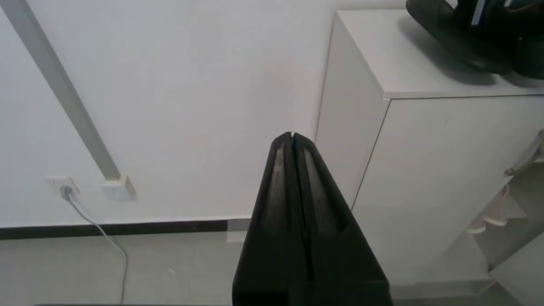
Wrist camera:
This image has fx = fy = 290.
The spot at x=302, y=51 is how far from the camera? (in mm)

553 mm

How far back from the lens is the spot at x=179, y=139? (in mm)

674 mm

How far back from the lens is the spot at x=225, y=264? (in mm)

878 mm

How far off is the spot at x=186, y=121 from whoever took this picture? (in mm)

642 mm

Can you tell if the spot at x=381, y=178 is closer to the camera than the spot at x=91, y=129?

yes

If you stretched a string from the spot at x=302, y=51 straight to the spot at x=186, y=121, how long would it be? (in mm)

289 mm

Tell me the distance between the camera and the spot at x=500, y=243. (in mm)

713 mm

